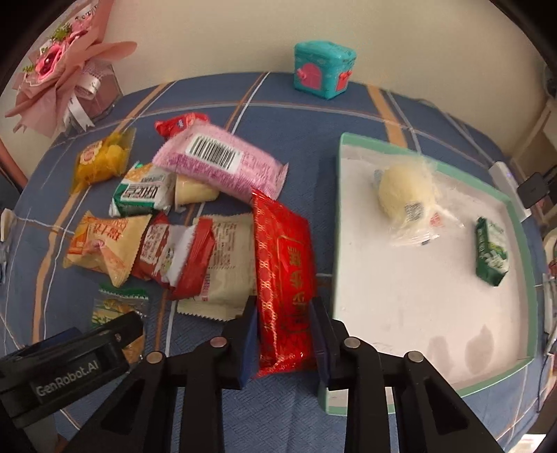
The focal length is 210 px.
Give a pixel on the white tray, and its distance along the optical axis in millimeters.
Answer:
[411, 307], 144 millimeters

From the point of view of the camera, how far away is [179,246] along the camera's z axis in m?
0.115

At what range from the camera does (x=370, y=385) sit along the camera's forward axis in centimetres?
5.1

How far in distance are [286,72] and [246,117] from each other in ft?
0.643

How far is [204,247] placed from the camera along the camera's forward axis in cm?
12.3

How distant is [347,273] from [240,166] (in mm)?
111

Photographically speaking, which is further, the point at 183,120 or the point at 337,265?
the point at 183,120

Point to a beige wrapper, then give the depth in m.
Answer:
(230, 268), 0.139 m

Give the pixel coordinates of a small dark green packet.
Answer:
(491,249)

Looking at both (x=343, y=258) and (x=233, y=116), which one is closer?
(x=343, y=258)

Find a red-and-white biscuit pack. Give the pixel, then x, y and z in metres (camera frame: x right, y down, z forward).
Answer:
[174, 258], at (-0.062, 0.007, 0.113)

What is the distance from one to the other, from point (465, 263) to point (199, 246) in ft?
0.790

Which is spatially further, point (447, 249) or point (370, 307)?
point (447, 249)

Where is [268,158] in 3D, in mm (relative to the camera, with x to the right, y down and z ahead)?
(-11, -71, 164)

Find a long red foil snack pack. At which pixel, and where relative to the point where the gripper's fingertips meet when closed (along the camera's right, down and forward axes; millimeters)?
[284, 279], offset (0, -19, -19)

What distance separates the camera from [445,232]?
0.173 m

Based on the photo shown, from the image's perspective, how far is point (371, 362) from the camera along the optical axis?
61 mm

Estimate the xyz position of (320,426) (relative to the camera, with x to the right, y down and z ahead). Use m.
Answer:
(0.027, 0.129, 0.110)

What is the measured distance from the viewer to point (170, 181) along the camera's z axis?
16.8cm

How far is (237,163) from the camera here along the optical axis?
14.4cm

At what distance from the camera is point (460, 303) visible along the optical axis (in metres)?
0.143

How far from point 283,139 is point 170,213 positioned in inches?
5.52
